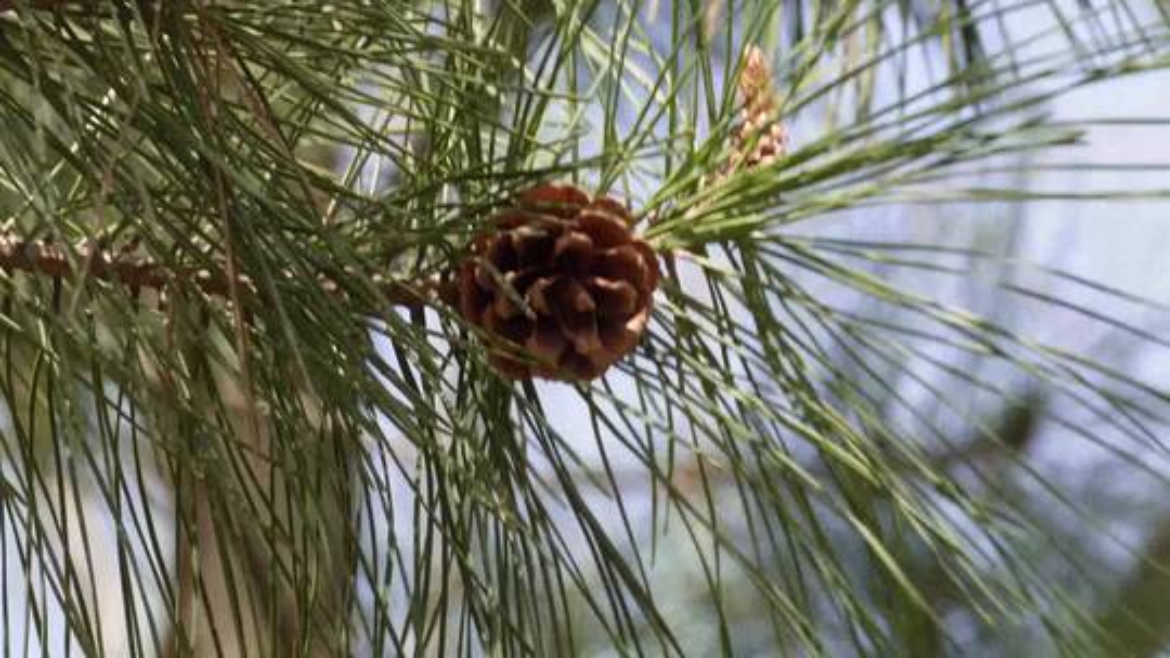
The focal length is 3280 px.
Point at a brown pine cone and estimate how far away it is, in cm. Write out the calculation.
Position in the image: (560, 284)
Edge pixels: (499, 369), (618, 204)
Span in pixels = √((618 - 499)² + (369 - 204)²) = 203 px
Physical span ≈ 6.8 cm
Depth = focal length × physical span / span in pixels = 3280 × 6.8 / 203 = 109.9 cm
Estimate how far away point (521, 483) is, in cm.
116.3
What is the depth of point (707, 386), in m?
1.164
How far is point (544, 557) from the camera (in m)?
1.155
